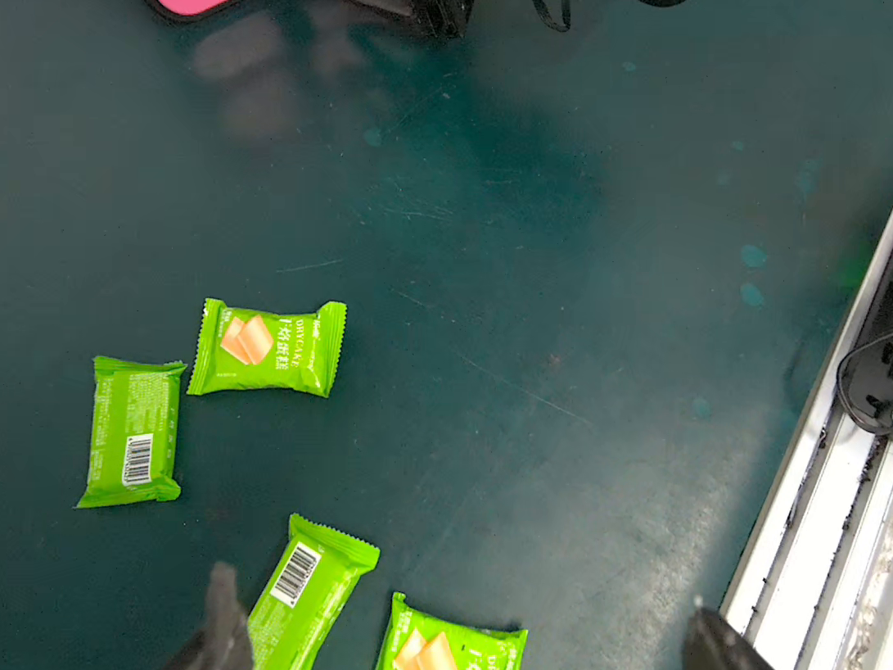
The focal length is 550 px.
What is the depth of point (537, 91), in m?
0.418
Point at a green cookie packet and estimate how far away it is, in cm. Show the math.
Location: (137, 390)
Edges: (91, 432), (175, 438)
Size in the image = sqrt((175 - 91)**2 + (438 - 432)**2) = 84 px
True size ~ 4.5 cm
Distance from the camera = focal length * true size / size in the image = 550 * 4.5 / 84 = 29.5 cm
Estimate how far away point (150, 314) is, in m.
0.342
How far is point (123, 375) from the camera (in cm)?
31.4
